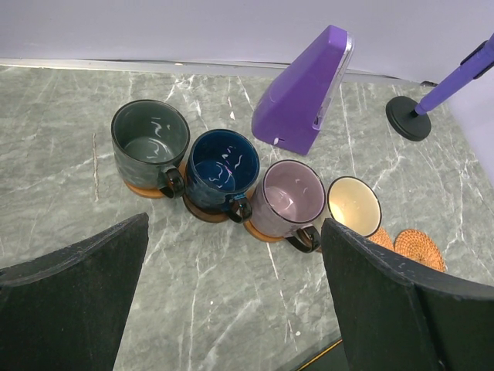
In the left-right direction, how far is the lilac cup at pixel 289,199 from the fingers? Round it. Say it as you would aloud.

right by seven centimetres

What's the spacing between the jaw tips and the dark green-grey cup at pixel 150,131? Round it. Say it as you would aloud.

thirty centimetres

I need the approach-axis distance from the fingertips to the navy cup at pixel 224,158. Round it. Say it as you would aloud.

twenty-two centimetres

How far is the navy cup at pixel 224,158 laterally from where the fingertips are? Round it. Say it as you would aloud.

left by three centimetres

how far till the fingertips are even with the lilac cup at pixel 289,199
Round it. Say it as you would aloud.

twenty centimetres

